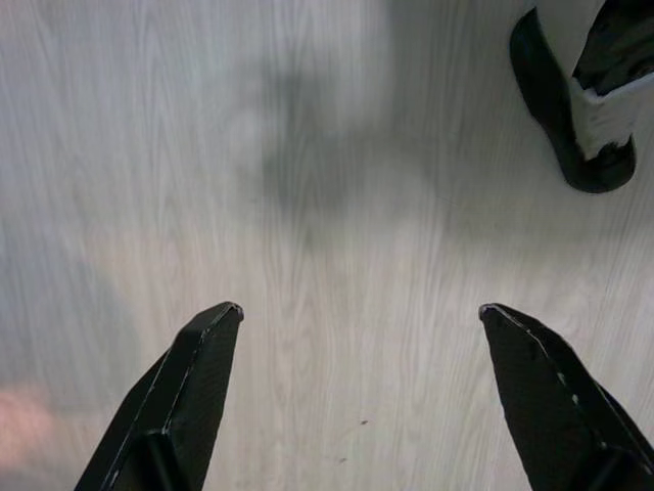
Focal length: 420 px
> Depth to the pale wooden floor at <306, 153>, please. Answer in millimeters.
~433 millimeters
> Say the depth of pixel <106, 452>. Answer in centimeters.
~6 centimeters
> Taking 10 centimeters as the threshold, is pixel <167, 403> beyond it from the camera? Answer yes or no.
no
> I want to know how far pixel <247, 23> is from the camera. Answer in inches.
~16 inches
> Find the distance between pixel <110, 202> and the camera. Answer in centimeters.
~49 centimeters
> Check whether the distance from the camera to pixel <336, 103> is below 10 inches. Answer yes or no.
no
